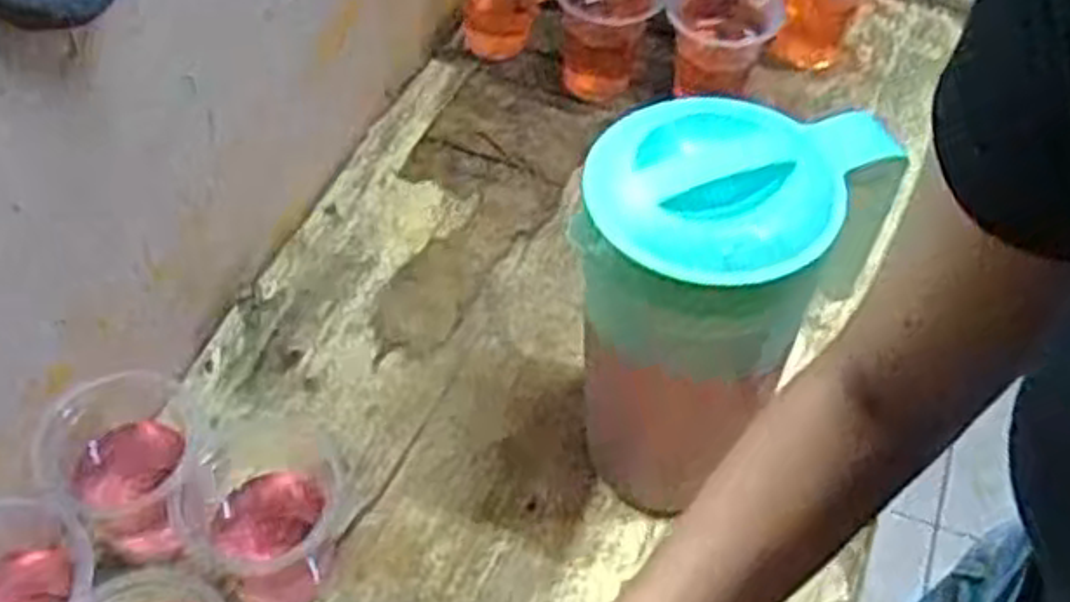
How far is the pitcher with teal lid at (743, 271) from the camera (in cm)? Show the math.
Endpoints: (871, 114), (597, 474)
Real size ≈ 24.7 cm
Size in the image = √((871 - 597)² + (474 - 114)²) = 452 px
Focal length ≈ 1130 px
Distance from the camera = focal length · real size / size in the image = 1130 · 24.7 / 452 = 61.8 cm
